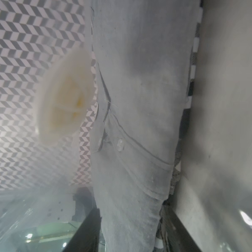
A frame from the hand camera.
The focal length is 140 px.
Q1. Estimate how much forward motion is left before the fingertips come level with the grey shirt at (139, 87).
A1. 1.7 inches

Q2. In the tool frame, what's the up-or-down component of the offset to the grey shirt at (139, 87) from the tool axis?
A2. up 2.6 inches

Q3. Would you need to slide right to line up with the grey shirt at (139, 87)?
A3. yes

